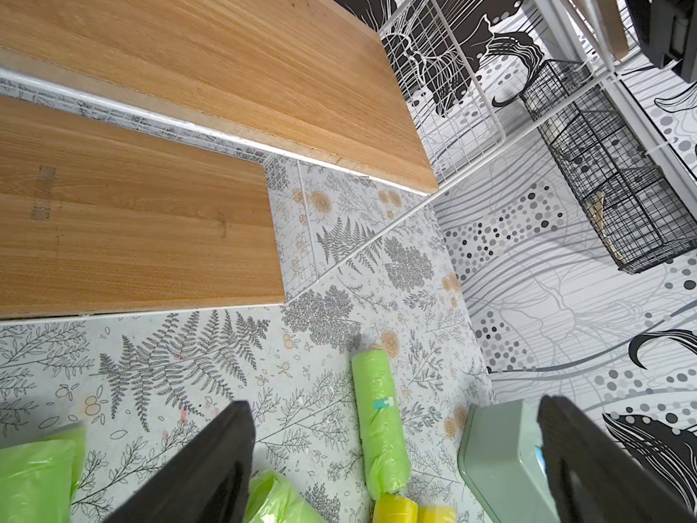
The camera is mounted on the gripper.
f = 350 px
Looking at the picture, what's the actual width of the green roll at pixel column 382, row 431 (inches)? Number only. 2.0
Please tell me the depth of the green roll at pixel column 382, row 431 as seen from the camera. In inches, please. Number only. 16.1
